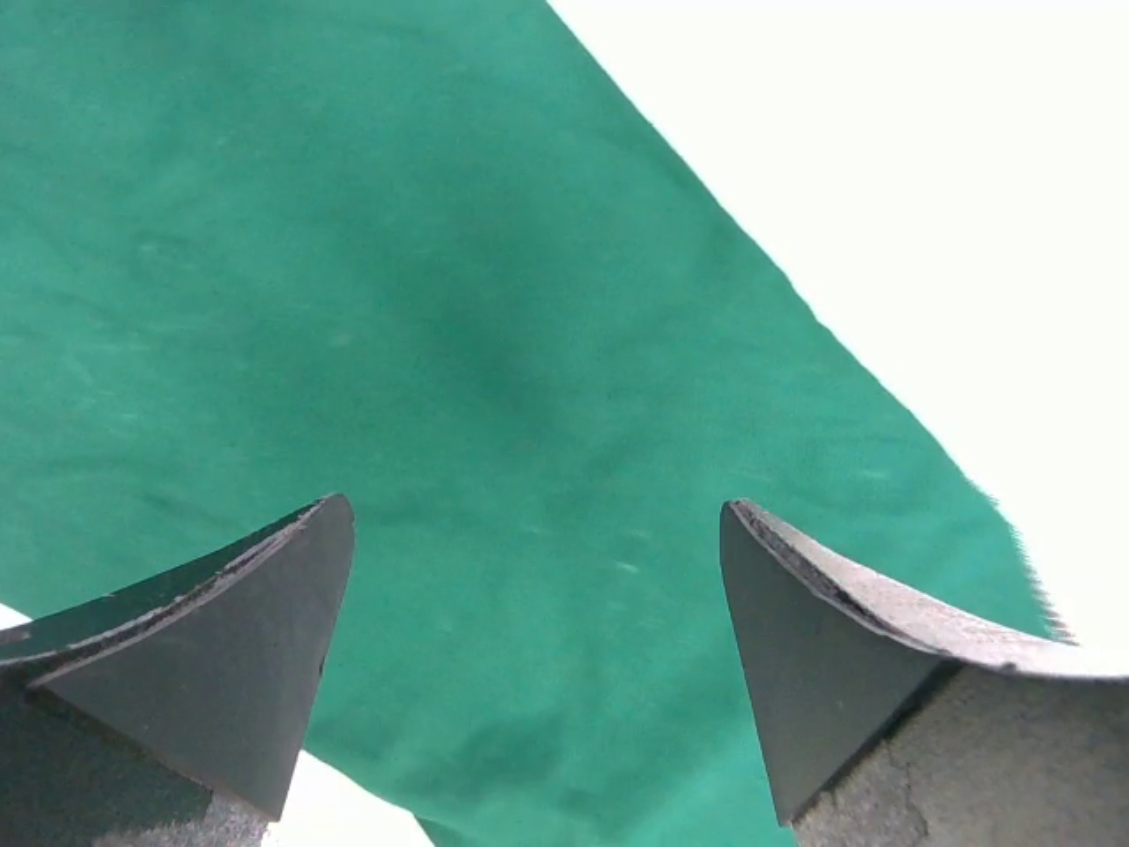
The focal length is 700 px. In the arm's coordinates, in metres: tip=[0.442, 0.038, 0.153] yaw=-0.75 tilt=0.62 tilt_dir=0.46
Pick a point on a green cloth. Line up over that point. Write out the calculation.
Green cloth: pixel (374, 251)
Where the gripper would land: (469, 372)
Offset right in the picture ≈ -0.034 m
Offset up in the picture ≈ 0.046 m
Picture right, in the arm's axes = (cos(yaw), sin(yaw)) = (cos(-0.75), sin(-0.75)) = (0.732, -0.682)
Picture up, in the arm's axes = (-sin(yaw), cos(yaw)) = (0.682, 0.732)
Move = offset right × picture right + offset up × picture up = -0.034 × (0.732, -0.682) + 0.046 × (0.682, 0.732) = (0.006, 0.057) m
Target = tip + move = (0.442, 0.038) + (0.006, 0.057) = (0.448, 0.095) m
Distance to move = √(0.006² + 0.057²) = 0.057 m
Lined up before the move (within 0.02 m)? 0.057 ≥ 0.02, so no
